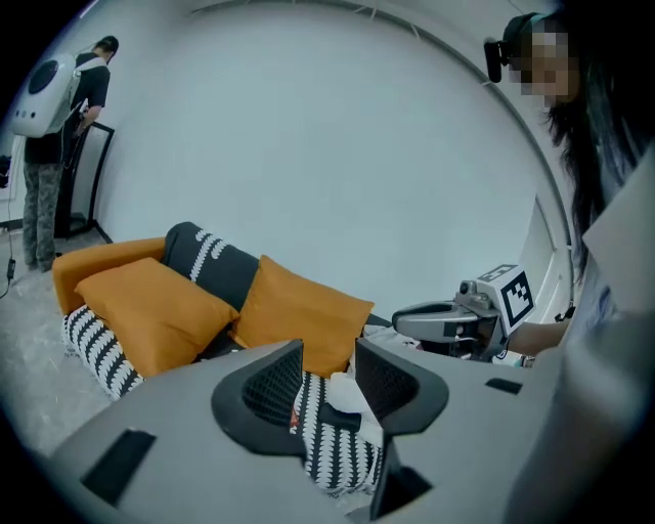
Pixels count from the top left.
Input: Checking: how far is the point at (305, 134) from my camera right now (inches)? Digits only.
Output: 23.3
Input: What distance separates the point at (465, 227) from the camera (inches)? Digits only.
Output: 28.0
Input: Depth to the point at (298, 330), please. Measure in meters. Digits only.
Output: 0.550
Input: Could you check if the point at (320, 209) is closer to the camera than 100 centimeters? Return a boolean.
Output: true
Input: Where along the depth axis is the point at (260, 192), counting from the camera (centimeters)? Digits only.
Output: 65.3
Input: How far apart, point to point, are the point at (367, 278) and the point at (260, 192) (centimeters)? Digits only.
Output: 66.9
